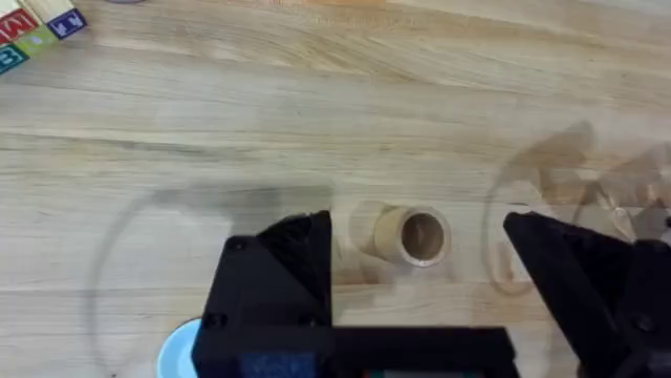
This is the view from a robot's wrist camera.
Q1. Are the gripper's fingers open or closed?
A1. The gripper is open, with a wide gap between its fingers.

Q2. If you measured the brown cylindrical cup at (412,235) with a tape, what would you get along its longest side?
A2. Approximately 3.1 inches.

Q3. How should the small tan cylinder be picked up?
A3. Grip it gently around its outer sides with one finger on each side.

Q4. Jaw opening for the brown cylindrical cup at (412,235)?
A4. Approximately 2.1 inches.

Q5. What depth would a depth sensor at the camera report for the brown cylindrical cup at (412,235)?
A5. Approximately 15.7 inches.

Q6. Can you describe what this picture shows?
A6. A black robot gripper is above a light wooden surface with a small hollow tan cylinder, part of a light blue round object, and some colorful letter blocks in the corner.

